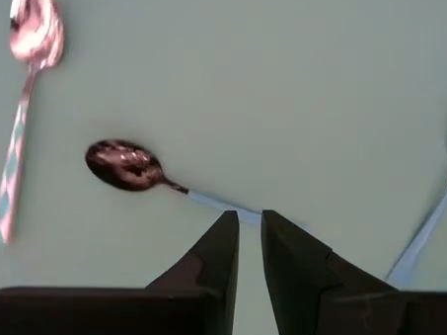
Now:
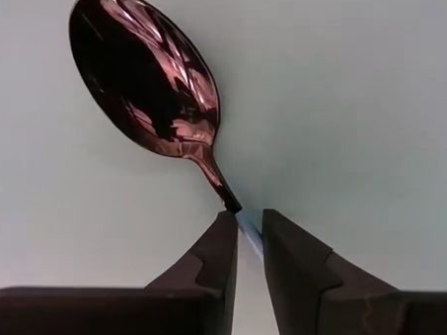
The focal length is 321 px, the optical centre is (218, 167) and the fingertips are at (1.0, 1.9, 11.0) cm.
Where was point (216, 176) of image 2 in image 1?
[178, 185]
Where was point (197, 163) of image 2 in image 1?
[165, 184]
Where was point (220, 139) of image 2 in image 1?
[164, 168]
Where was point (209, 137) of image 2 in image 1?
[159, 170]
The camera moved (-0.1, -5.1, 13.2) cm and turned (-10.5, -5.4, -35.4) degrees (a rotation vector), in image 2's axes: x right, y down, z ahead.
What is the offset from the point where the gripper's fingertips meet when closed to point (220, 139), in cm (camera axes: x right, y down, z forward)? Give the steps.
In image 1: (164, 168)
Lens distortion: small
Without the rotation = (164, 168) rotated by (10.5, 5.4, 35.4) degrees = (219, 89)
Parallax in y = 89 - 139 = -50 px
Pixels from centre = 89 - 167 = -78 px
Depth = (focal length * move down - pixels from centre * move ahead) / parallax = (321 * (-5.1) - (-78) * 13.2) / (-50) = (-1637.1 - (-1029.6)) / (-50) = -607.5 / (-50) = 12.2 cm
Right of the camera = (x - centre x) * depth / focal length = (220 - 218) * 12.2 / 321 = 0.1 cm
Down from the camera = (y - centre y) * depth / focal length = (139 - 167) * 12.2 / 321 = -1.1 cm
From the fingertips = (right, down, depth) - fingertips = (0.1, -1.1, 12.2) - (1.0, 1.9, 11.0) = (-0.9, -3.0, 1.2) cm
Is that point where the fingertips would close? no
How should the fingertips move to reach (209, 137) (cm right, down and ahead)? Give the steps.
In image 1: (159, 170)
Lens distortion: small
Without the rotation = (159, 170) rotated by (10.5, 5.4, 35.4) degrees = (214, 88)
Parallax in y = 88 - 137 = -49 px
Pixels from centre = 88 - 167 = -79 px
Depth = (focal length * move down - pixels from centre * move ahead) / parallax = (321 * (-5.1) - (-79) * 13.2) / (-49) = (-1637.1 - (-1042.8)) / (-49) = -594.3 / (-49) = 12.1 cm
Right of the camera = (x - centre x) * depth / focal length = (209 - 218) * 12.1 / 321 = -0.3 cm
Down from the camera = (y - centre y) * depth / focal length = (137 - 167) * 12.1 / 321 = -1.1 cm
From the fingertips = (right, down, depth) - fingertips = (-0.3, -1.1, 12.1) - (1.0, 1.9, 11.0) = (-1.3, -3.0, 1.1) cm
Is that point where the fingertips would close? no
